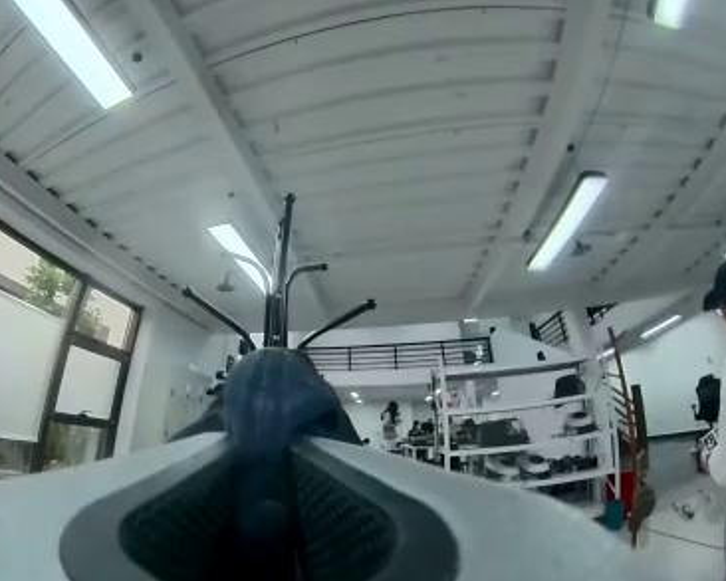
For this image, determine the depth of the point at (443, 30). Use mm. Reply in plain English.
The point at (443, 30) appears at a camera distance of 1213 mm.
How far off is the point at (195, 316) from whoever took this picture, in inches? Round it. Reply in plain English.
The range from the camera to the point at (195, 316) is 147 in.
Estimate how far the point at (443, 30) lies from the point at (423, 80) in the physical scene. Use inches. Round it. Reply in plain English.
Measured in 3D, the distance from the point at (423, 80) to the point at (443, 30) is 11 in.
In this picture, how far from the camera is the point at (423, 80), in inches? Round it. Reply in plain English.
The distance between the lens and the point at (423, 80) is 57 in.
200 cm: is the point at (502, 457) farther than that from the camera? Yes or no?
yes
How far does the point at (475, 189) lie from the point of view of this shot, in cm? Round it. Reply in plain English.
The camera sees the point at (475, 189) at a depth of 226 cm.
